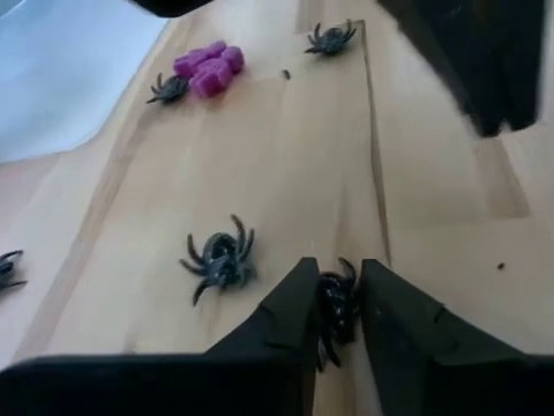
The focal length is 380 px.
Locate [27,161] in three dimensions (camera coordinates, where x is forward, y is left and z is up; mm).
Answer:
(224, 142, 27)

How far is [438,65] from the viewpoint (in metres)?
0.080

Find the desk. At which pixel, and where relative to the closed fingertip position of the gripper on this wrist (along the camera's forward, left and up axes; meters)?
[279, 173], offset (0.045, 0.017, 0.034)

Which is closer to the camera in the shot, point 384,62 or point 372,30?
point 384,62

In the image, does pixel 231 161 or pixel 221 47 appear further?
pixel 221 47

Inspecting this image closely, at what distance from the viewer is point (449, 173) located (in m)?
0.127

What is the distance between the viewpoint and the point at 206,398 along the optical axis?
36 millimetres

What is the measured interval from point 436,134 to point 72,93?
0.217m

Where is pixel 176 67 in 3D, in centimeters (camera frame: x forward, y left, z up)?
(22.7, 5.9, 8.3)

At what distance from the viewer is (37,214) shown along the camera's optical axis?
18.7cm

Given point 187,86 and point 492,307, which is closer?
point 492,307

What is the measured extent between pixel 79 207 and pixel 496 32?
6.98 inches

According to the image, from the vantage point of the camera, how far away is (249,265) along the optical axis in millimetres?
127

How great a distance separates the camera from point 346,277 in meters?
0.114

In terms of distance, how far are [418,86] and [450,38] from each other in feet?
0.310

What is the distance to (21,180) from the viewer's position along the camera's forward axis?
0.695 feet

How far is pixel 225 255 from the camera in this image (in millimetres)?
132

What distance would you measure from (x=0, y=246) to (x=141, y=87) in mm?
119
